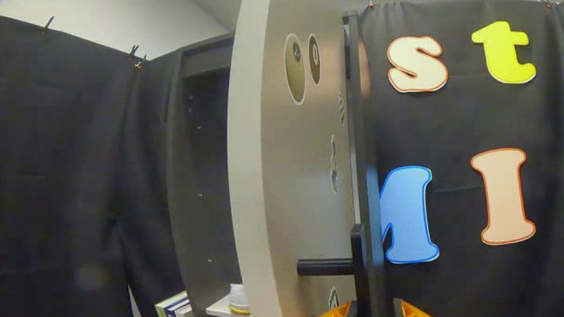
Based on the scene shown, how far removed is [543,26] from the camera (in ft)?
2.176

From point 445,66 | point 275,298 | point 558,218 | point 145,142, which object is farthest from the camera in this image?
point 145,142

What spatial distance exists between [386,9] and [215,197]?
89.3 centimetres

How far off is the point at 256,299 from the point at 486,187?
2.686ft

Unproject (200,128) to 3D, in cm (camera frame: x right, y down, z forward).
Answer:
(-19.1, -8.0, 67.6)

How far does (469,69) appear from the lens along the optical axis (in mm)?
768

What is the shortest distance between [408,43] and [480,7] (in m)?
0.339

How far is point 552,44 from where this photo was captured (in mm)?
638

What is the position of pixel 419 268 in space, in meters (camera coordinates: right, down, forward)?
(0.372, 0.361, 0.740)

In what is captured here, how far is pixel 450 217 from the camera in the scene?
72.7 cm

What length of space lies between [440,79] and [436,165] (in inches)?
12.37

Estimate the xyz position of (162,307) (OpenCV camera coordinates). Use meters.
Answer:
(-0.366, 0.429, 0.689)

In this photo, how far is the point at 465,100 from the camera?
2.493 ft

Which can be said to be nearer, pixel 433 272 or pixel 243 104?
pixel 243 104

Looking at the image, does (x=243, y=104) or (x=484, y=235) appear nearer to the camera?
(x=243, y=104)

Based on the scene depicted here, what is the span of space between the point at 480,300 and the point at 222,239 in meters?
0.747

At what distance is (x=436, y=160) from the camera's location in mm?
769

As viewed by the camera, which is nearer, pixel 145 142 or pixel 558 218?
pixel 558 218

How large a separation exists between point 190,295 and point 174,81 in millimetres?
487

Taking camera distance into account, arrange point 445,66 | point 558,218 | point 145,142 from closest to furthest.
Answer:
point 558,218 < point 445,66 < point 145,142

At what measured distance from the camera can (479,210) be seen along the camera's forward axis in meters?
0.696

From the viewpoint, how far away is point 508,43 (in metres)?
0.720

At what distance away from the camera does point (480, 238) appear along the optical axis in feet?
2.233
